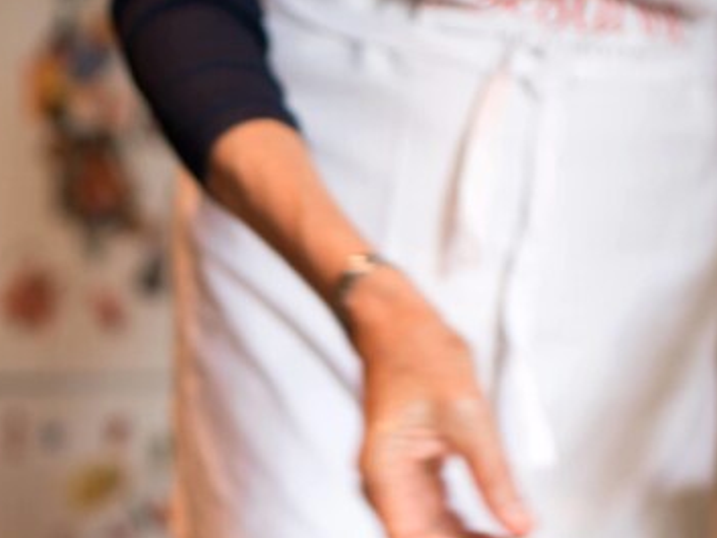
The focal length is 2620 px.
If I drew a straight line from the spot at pixel <699, 285> to the apron waist tie at <508, 232>, how long would it be?
A) 0.28 m
B) 0.16 m
C) 0.09 m
D) 0.05 m
Answer: B
distance from camera to the spot at pixel <659, 106>?
A) 0.88 m
B) 1.63 m
Answer: B
How much is the distance from the spot at pixel <659, 106> to the spot at pixel <628, 356>?
A) 0.11 m
B) 0.07 m
C) 0.16 m
Answer: C
In this picture, how far from the camera is the apron waist tie at <508, 232>?
A) 2.89 m
B) 5.20 m
C) 1.61 m
Answer: C
The spot at pixel <480, 86> — depth?
A) 2.37 m
B) 1.05 m
C) 1.58 m
D) 0.70 m
Answer: C
